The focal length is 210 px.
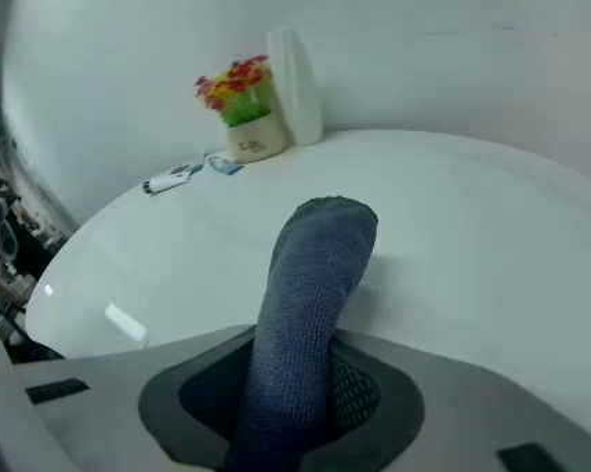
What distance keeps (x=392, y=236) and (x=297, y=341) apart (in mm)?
140

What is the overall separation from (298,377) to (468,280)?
0.458 feet

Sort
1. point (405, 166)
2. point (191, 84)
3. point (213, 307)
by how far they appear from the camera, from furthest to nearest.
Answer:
point (191, 84), point (405, 166), point (213, 307)

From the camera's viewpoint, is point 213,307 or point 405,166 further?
point 405,166

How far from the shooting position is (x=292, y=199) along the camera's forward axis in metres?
0.267

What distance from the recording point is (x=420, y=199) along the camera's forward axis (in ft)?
0.668

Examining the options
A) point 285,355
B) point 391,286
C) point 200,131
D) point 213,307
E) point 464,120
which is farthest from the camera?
point 200,131

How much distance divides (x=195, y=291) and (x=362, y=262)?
16.4 centimetres

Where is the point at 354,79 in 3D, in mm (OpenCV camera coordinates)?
(113, -292, 329)

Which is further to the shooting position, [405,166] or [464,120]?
[464,120]

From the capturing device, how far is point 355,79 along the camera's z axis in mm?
328

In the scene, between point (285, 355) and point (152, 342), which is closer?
point (285, 355)

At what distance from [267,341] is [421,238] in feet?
0.512

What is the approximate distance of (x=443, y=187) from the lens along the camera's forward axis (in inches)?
8.14

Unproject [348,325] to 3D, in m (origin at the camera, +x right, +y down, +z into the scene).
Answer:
(0.036, 0.061, 0.136)

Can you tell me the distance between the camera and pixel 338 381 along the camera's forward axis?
0.246 ft

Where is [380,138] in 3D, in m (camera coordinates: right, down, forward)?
(0.150, -0.168, 0.332)

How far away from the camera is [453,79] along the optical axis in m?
0.266

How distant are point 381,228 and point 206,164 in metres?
0.464

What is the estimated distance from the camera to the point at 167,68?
395 millimetres

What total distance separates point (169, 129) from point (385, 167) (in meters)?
0.626

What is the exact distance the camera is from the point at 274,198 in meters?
0.280

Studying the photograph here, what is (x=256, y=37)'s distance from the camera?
31.3cm
